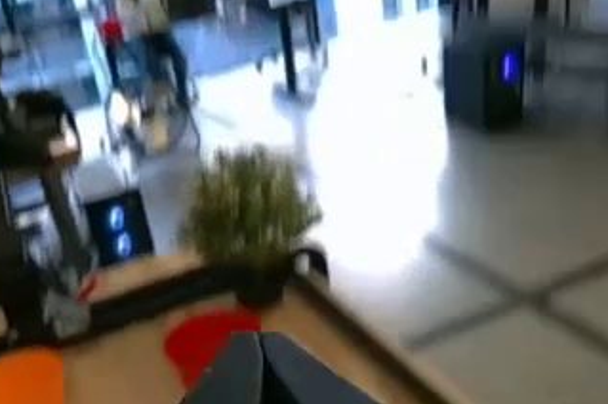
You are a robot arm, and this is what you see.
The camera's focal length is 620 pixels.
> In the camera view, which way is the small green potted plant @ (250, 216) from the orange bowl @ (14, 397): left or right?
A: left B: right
B
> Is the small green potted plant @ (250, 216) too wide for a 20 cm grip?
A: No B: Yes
A
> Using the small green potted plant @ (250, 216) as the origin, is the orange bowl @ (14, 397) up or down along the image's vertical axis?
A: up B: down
B
